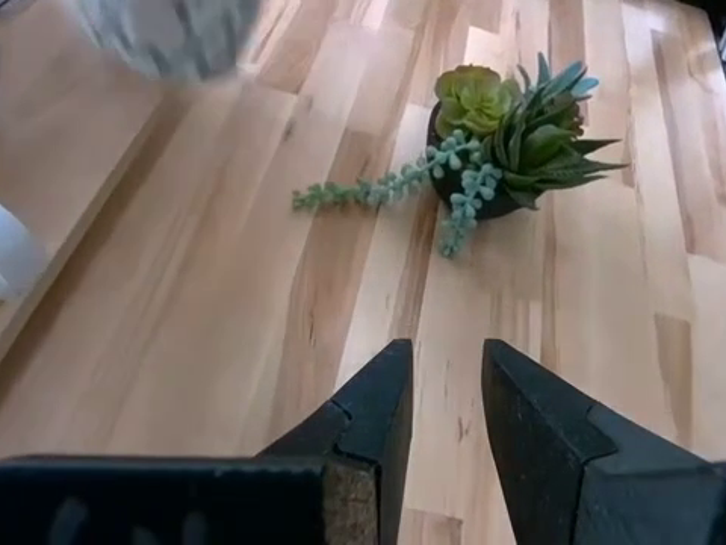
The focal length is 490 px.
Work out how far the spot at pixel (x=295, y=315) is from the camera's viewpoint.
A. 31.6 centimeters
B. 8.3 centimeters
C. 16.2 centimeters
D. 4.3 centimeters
A
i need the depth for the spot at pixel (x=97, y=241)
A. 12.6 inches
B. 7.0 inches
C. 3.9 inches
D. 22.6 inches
A
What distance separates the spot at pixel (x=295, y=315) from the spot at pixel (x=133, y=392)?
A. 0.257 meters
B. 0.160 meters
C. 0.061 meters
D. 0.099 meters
D
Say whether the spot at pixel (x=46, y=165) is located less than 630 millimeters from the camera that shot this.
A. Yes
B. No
A
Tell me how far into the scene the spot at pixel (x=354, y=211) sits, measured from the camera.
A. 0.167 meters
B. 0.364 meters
B
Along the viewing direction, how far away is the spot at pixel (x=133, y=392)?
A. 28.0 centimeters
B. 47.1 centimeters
A
